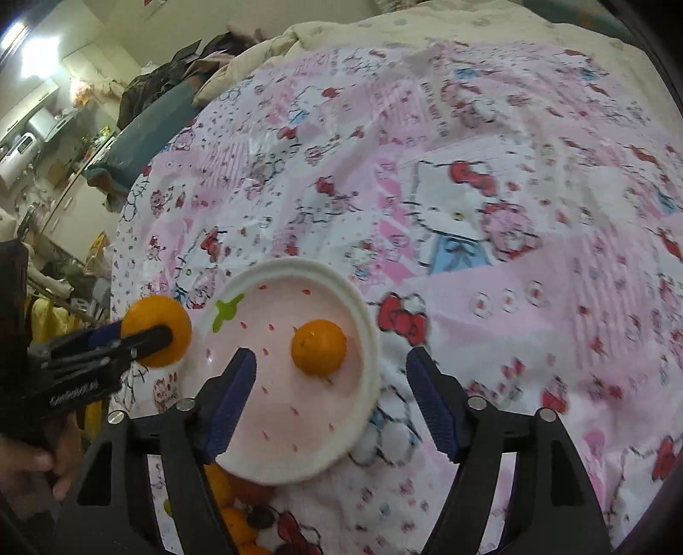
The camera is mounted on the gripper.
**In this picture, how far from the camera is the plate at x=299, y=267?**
Estimated at 240 millimeters.

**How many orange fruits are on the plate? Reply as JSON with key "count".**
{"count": 1}

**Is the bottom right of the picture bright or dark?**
Mostly bright, with a dark corner

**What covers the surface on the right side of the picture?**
A Hello Kitty patterned cloth

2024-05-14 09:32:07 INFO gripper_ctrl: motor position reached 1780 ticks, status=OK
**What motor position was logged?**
1780 ticks

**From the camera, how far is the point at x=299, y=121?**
It's about 370 millimeters away.

